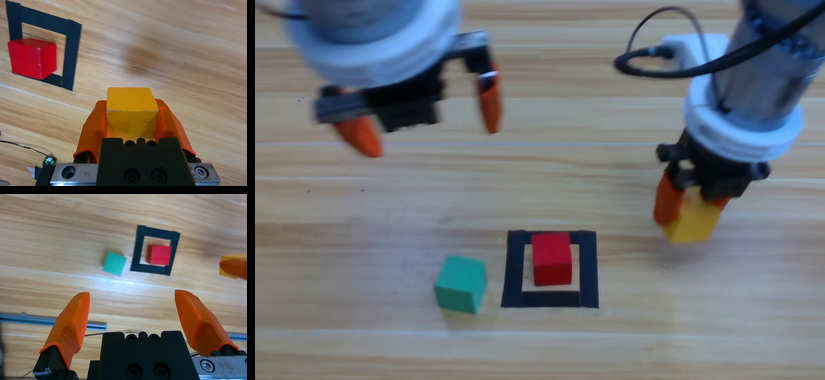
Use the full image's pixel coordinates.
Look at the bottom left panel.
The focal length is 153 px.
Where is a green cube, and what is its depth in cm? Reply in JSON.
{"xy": [114, 264], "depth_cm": 31.2}
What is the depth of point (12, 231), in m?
0.310
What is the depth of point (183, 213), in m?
0.335
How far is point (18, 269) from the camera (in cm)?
33.3
